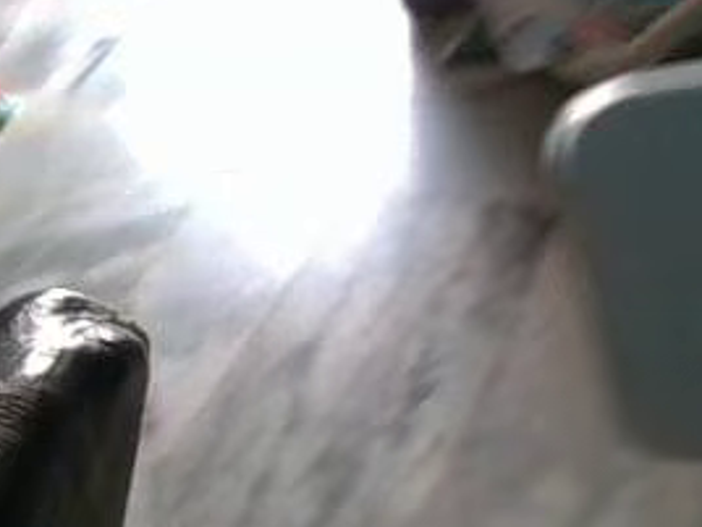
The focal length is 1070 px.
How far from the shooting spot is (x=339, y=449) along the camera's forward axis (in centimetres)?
114.1

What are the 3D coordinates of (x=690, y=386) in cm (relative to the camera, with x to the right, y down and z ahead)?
(14.8, 5.4, 46.1)

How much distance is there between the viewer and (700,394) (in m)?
0.46

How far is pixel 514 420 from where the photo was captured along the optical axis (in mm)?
1122

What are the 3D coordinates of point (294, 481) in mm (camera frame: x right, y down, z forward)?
(-58, 229, 1120)

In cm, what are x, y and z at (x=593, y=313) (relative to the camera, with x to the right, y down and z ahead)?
(10.4, 2.1, 45.3)

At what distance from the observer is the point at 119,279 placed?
1.45 metres

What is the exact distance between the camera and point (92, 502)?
83 mm

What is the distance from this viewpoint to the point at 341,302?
1.32m

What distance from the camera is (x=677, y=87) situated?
0.41 m

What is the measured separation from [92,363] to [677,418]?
1.382 feet

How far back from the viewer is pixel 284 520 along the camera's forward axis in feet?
3.56

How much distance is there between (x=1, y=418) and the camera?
7.6 centimetres
